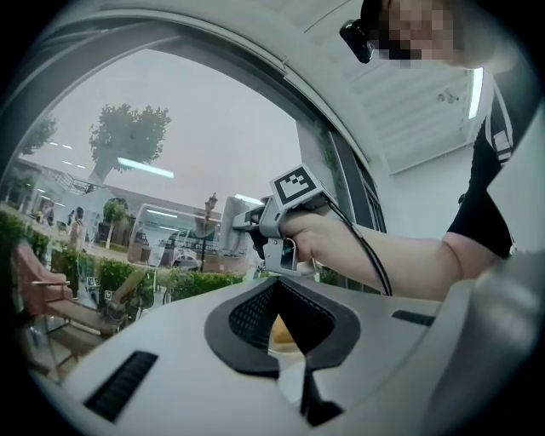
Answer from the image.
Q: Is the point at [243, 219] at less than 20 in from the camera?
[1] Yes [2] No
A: [1]
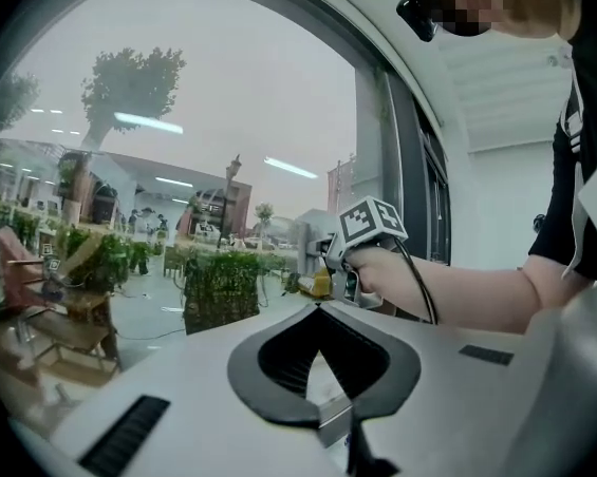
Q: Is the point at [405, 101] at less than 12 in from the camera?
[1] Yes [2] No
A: [2]
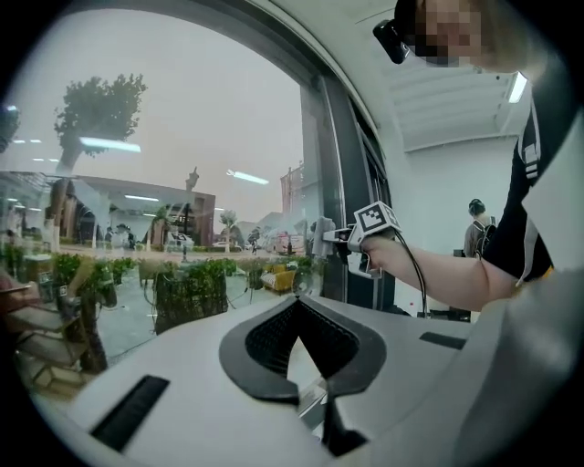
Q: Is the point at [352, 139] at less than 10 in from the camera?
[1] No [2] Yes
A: [1]
